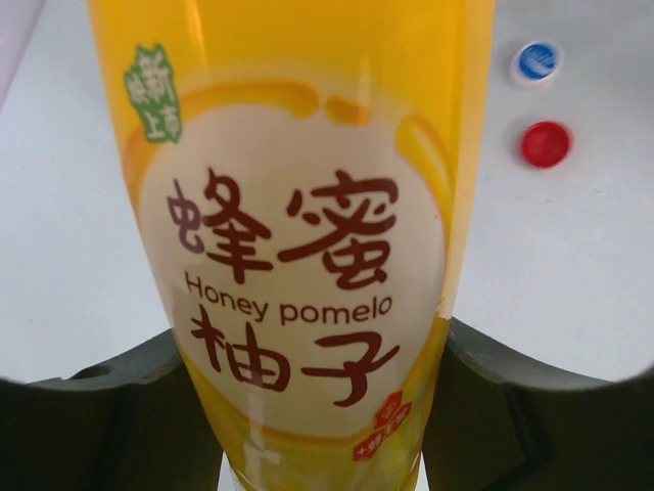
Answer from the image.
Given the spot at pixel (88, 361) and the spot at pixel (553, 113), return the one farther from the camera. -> That would be the spot at pixel (88, 361).
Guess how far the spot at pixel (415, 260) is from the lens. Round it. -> 6 centimetres from the camera.
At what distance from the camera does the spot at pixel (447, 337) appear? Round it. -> Looks like 9 centimetres.
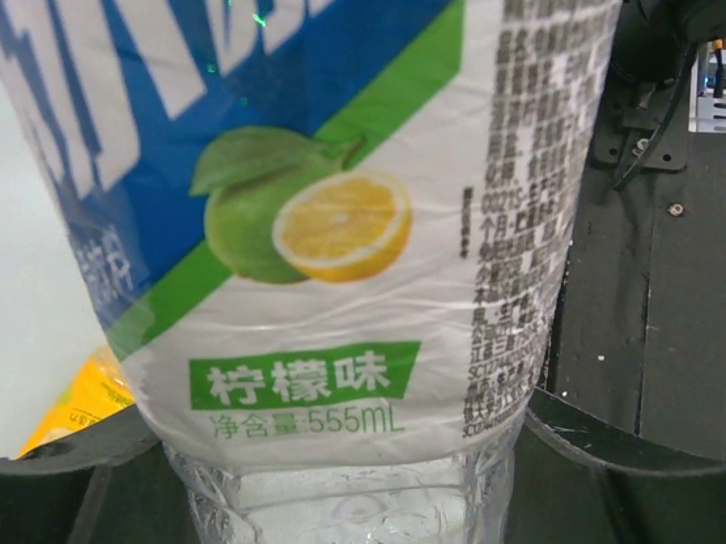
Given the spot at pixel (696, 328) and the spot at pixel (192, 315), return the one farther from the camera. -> That would be the spot at pixel (696, 328).
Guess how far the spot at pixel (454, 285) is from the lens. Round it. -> 6 centimetres from the camera.
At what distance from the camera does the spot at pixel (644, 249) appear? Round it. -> Looks like 39 centimetres.
